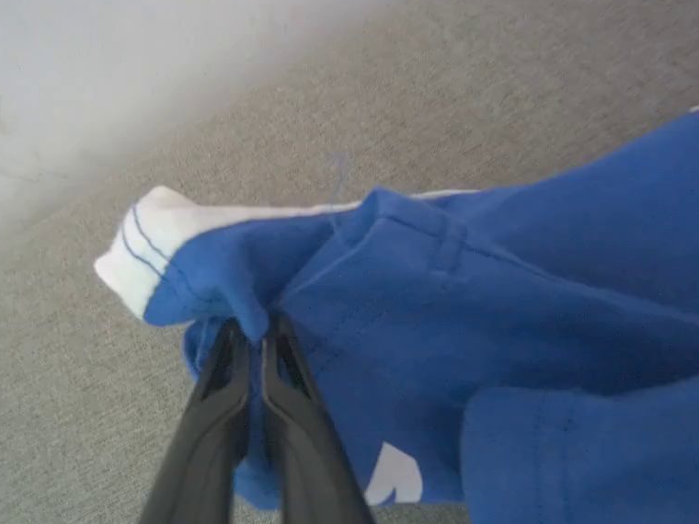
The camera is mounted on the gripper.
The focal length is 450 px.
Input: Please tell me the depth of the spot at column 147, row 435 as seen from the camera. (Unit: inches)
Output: 7 in.
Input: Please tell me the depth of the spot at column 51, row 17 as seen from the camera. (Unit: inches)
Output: 9 in.
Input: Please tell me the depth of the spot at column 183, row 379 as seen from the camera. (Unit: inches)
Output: 7 in.
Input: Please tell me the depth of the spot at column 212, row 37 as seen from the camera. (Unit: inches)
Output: 11 in.
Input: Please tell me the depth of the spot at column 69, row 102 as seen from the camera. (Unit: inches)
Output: 11 in.
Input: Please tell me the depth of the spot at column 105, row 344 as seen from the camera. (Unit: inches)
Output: 8 in.
